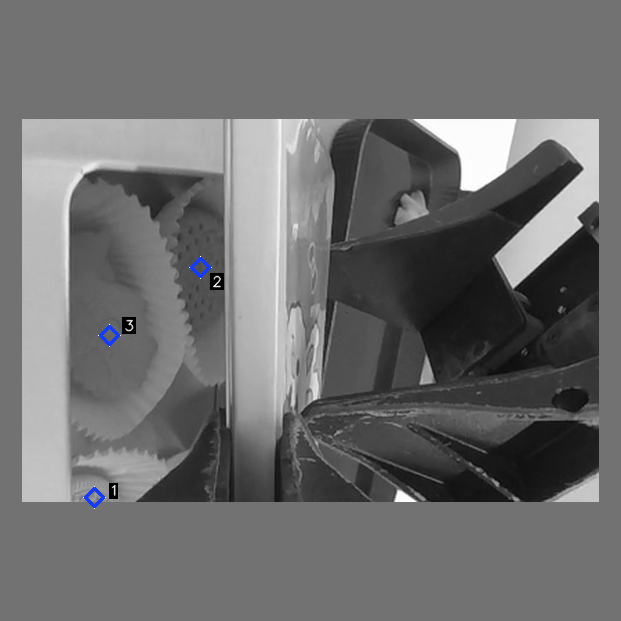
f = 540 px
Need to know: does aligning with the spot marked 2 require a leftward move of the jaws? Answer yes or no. Yes.
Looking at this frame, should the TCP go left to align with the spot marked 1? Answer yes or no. Yes.
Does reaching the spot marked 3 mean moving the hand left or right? left
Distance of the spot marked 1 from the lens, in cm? 20.2
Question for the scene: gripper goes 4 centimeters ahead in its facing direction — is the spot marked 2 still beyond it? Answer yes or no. Yes.
